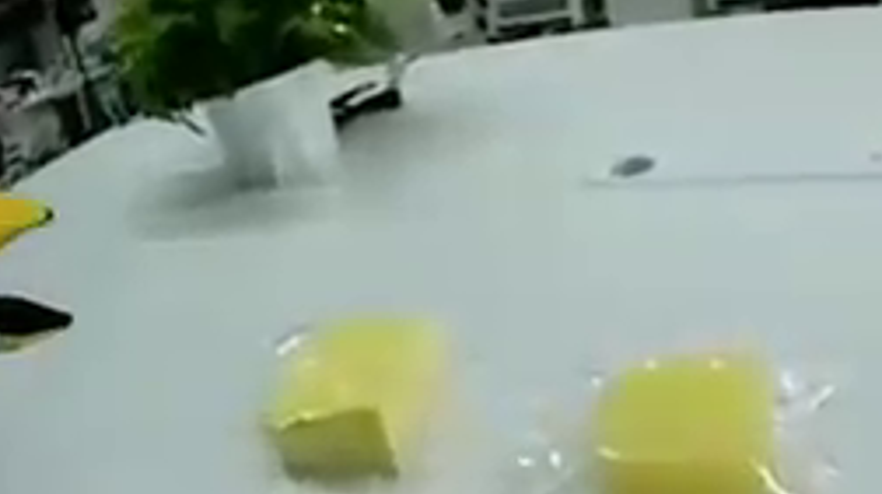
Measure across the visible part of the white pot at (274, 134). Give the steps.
Real size ≈ 13.9 cm
Opposite edges: (224, 155), (330, 117)
Size in the image = √((330 − 224)² + (155 − 117)²) = 113 px
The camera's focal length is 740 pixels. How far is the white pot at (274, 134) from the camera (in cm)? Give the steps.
Distance from the camera = focal length × real size / size in the image = 740 × 13.9 / 113 = 91.0 cm
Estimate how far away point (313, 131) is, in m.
0.873
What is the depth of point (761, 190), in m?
0.530
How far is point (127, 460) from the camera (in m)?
0.441
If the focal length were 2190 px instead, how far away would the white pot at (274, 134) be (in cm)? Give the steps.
Distance from the camera = focal length × real size / size in the image = 2190 × 13.9 / 113 = 269.4 cm
